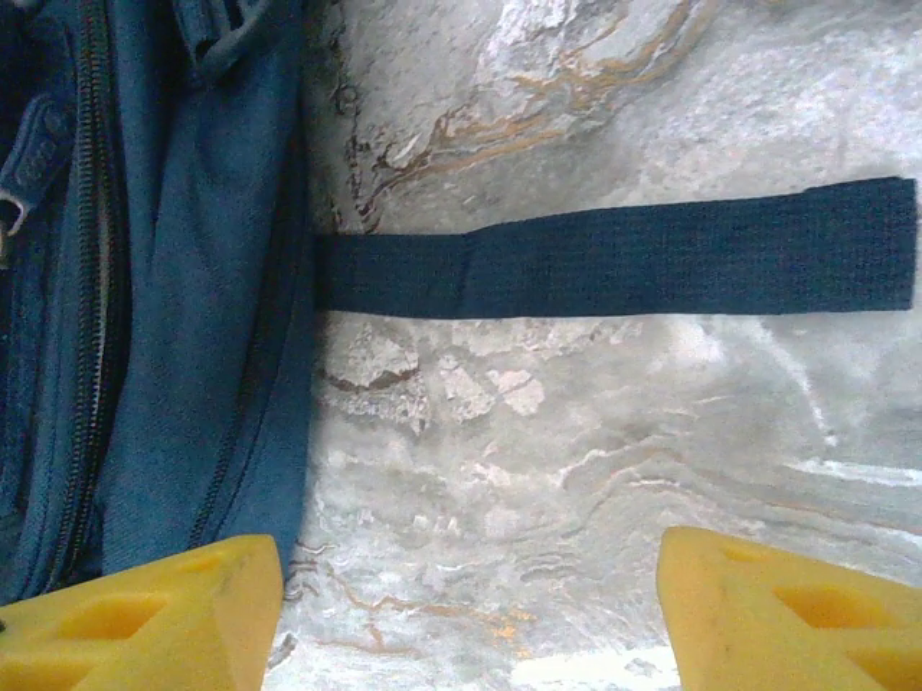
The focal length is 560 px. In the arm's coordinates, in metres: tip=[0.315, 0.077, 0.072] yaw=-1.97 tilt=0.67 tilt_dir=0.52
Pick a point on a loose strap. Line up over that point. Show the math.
Loose strap: pixel (618, 265)
Spot straight below the gripper: (591, 472)
Error right in the image ≈ 0.009 m
Error up in the image ≈ 0.051 m
Image right, in the arm's axes = (cos(yaw), sin(yaw)) = (cos(-1.97), sin(-1.97)) = (-0.389, -0.921)
Image up, in the arm's axes = (-sin(yaw), cos(yaw)) = (0.921, -0.389)
Move = error right * image right + error up * image up = 0.009 * (-0.389, -0.921) + 0.051 * (0.921, -0.389) = (0.043, -0.028) m
New position = tip + move = (0.315, 0.077) + (0.043, -0.028) = (0.358, 0.049) m
Length of the move = sqrt(0.043^2 + (-0.028)^2) = 0.051 m
Already lined up (within 0.02 m)? 0.051 >= 0.02, so no
